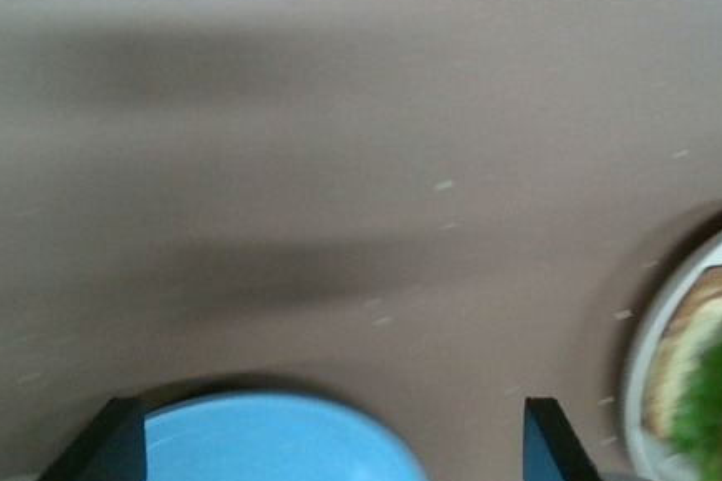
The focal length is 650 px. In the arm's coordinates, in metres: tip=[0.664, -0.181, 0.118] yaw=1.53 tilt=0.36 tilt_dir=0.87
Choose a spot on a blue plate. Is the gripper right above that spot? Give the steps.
Blue plate: pixel (256, 475)
Where the gripper would land: (268, 226)
Offset right in the image ~ -0.016 m
Offset up in the image ~ -0.123 m
Image right, in the arm's axes = (cos(yaw), sin(yaw)) = (cos(1.53), sin(1.53)) = (0.041, 0.999)
Image up, in the arm's axes = (-sin(yaw), cos(yaw)) = (-0.999, 0.041)
Move = offset right * image right + offset up * image up = -0.016 * (0.041, 0.999) + (-0.123) * (-0.999, 0.041) = (0.122, -0.021) m
Target = tip + move = (0.664, -0.181) + (0.122, -0.021) = (0.786, -0.202) m
Distance to move = sqrt(0.122**2 + (-0.021)**2) = 0.124 m
Lined up (within 0.02 m)? 0.124 >= 0.02, so no
